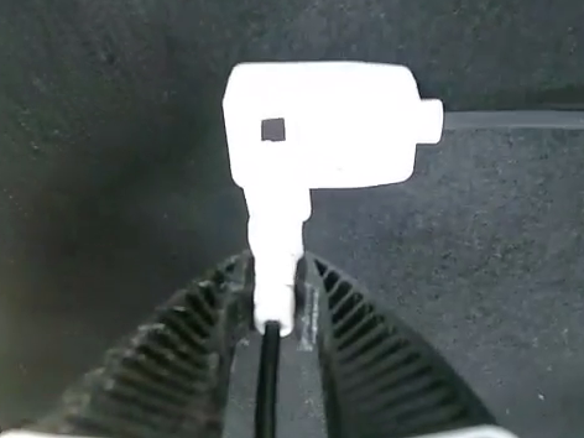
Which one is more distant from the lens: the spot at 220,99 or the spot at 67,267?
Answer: the spot at 67,267
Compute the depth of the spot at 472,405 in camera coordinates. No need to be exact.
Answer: 0.09m
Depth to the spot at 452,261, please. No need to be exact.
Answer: 0.19m
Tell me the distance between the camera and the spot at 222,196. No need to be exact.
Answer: 0.17m
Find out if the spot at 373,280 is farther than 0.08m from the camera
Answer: yes
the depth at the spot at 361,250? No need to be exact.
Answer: 0.19m
